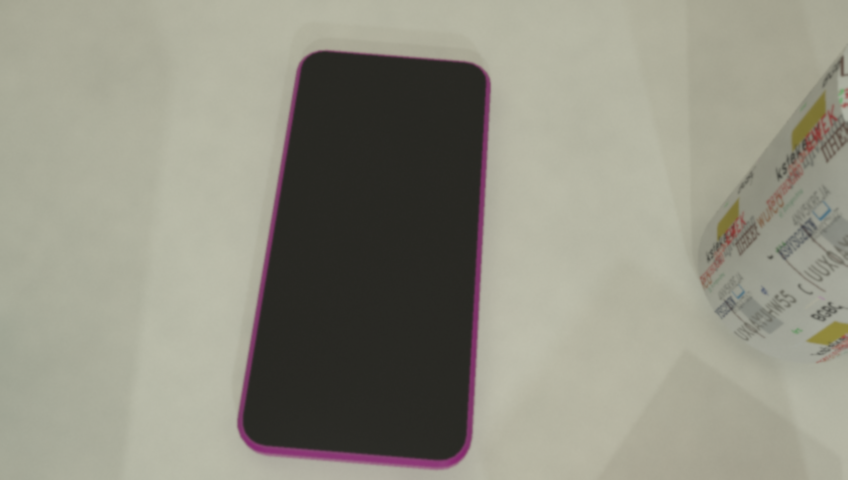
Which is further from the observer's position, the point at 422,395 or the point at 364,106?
the point at 364,106

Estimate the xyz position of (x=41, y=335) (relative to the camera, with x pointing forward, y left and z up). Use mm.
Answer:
(291, 133, -33)

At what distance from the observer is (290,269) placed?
295mm

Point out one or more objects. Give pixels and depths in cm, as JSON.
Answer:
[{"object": "phone", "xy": [372, 266], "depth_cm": 29.6}]

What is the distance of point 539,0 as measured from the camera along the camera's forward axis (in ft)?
1.18

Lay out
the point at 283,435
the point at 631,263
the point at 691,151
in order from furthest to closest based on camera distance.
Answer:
the point at 691,151
the point at 631,263
the point at 283,435

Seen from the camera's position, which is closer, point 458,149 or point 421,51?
point 458,149

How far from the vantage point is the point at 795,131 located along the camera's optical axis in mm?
230

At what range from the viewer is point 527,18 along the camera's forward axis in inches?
13.94

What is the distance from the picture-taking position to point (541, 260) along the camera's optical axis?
0.31 meters

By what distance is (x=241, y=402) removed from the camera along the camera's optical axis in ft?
0.91

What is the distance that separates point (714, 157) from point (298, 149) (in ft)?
0.53

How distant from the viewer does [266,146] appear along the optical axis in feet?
1.06

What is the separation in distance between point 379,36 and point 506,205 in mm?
92

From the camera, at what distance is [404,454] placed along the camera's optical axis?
270 mm

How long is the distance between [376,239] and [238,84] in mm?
92

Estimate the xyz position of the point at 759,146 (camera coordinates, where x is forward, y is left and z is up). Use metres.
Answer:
(0.331, -0.132, 0.037)

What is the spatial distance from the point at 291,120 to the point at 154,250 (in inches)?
2.77
